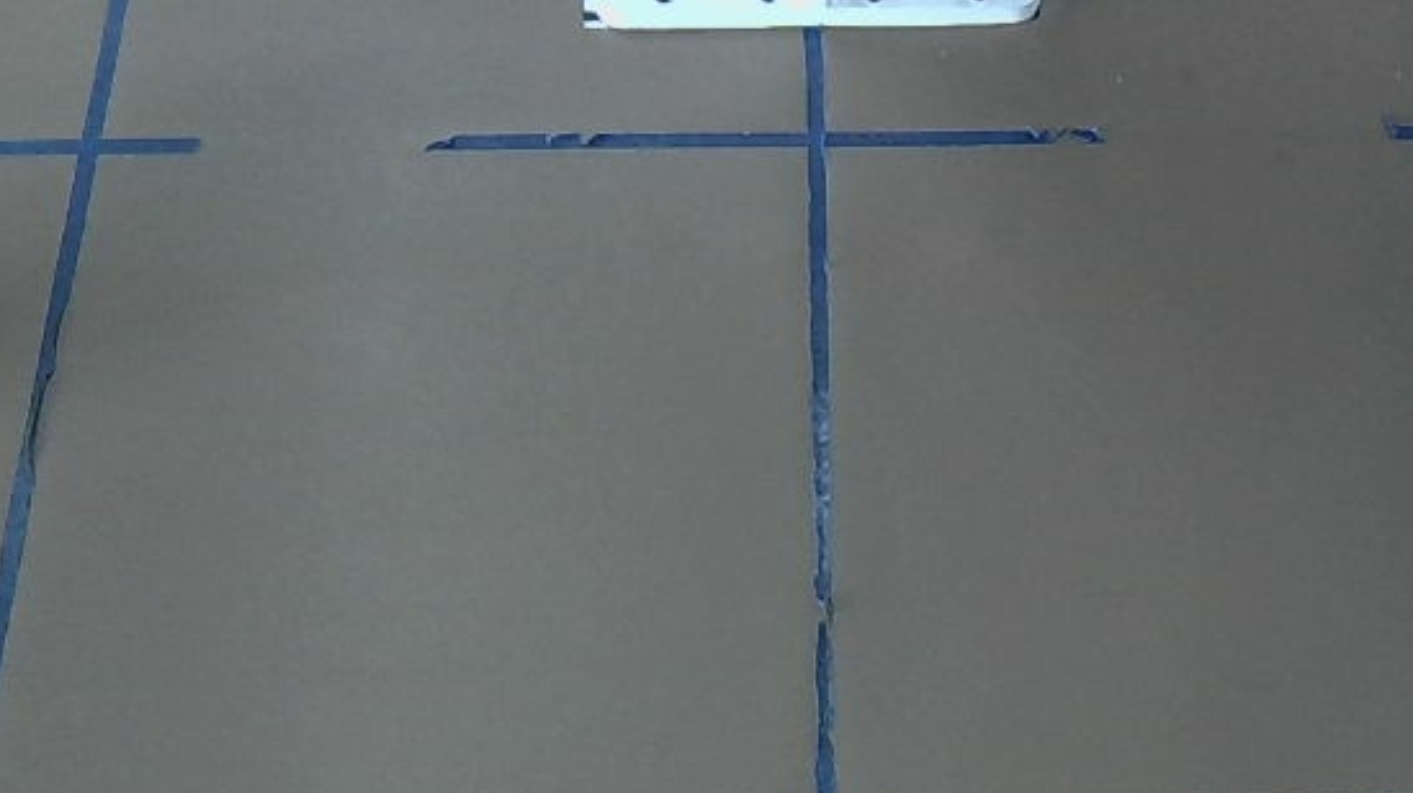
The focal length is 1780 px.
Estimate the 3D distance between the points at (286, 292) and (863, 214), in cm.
30.8
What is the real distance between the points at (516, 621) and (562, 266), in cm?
21.0
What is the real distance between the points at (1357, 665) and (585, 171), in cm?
49.2
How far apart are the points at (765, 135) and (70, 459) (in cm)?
40.3
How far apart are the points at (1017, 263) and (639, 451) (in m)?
0.231
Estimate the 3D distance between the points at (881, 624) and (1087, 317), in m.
0.214
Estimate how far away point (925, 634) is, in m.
0.879
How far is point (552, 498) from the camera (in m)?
0.896
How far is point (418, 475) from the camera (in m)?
0.897
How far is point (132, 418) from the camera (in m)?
0.909
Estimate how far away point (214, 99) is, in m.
0.990
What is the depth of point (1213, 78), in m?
1.024
